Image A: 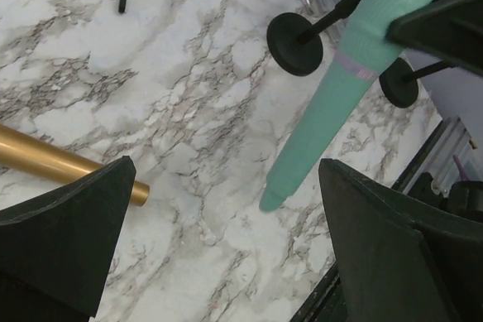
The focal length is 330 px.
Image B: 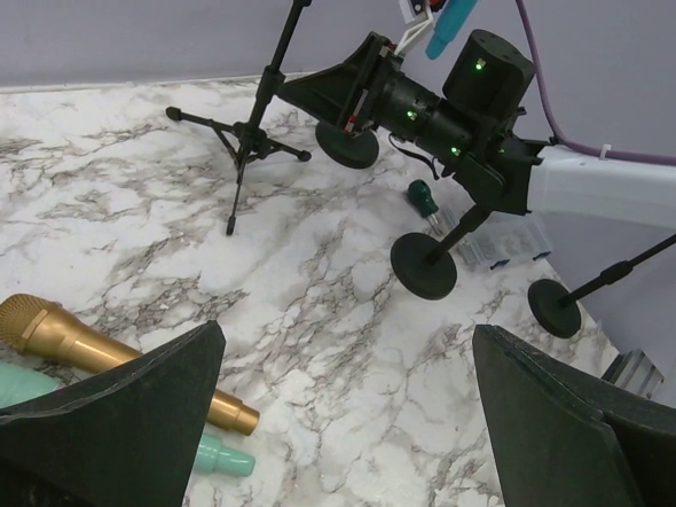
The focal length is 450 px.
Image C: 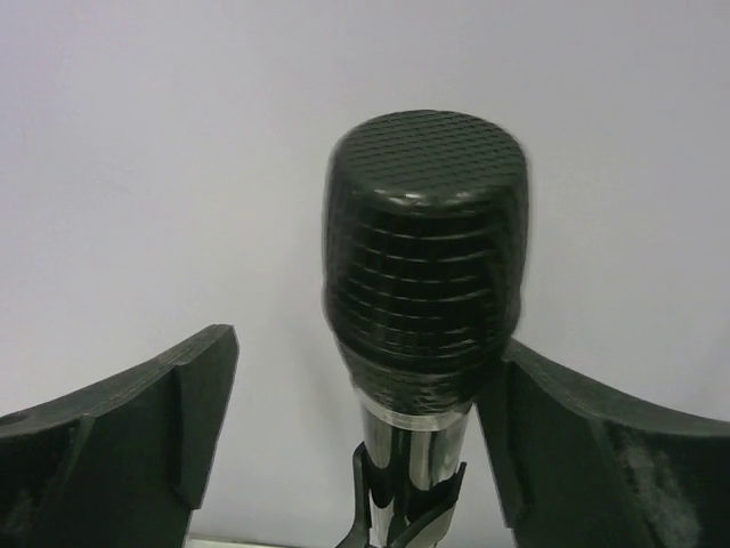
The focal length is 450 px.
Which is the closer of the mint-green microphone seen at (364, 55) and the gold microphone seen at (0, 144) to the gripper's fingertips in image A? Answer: The mint-green microphone
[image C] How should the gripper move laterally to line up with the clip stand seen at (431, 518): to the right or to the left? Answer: Right
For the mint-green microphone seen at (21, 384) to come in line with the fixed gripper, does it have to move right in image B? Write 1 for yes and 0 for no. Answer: 1
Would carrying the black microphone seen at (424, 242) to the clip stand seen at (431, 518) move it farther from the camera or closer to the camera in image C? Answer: Farther
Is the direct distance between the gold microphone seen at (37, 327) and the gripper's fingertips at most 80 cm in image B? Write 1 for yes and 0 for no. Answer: 1
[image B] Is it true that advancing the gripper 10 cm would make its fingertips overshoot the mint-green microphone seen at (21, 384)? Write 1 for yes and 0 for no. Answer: 1
